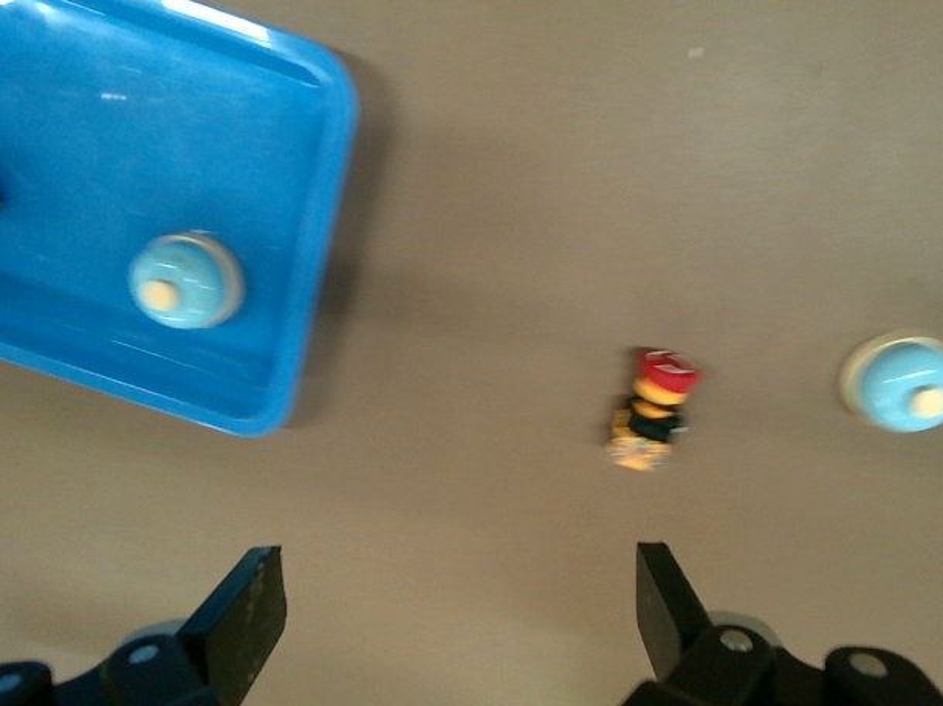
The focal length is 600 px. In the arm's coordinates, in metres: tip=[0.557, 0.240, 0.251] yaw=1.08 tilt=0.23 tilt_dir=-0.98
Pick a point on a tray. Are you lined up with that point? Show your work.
Tray: at (160, 113)
Going straight down, the gripper lands at: (519, 307)
Error right in the picture ≈ -0.227 m
Error up in the picture ≈ 0.128 m
Picture right, in the arm's axes = (cos(yaw), sin(yaw)) = (cos(1.08), sin(1.08)) = (0.471, 0.882)
Picture up, in the arm's axes = (-sin(yaw), cos(yaw)) = (-0.882, 0.471)
Move = error right × picture right + error up × picture up = -0.227 × (0.471, 0.882) + 0.128 × (-0.882, 0.471) = (-0.220, -0.140) m
New position = tip + move = (0.557, 0.240) + (-0.220, -0.140) = (0.337, 0.100) m
Length of the move = √((-0.220)² + (-0.140)²) = 0.261 m
Lined up (within 0.02 m)? 0.261 ≥ 0.02, so no
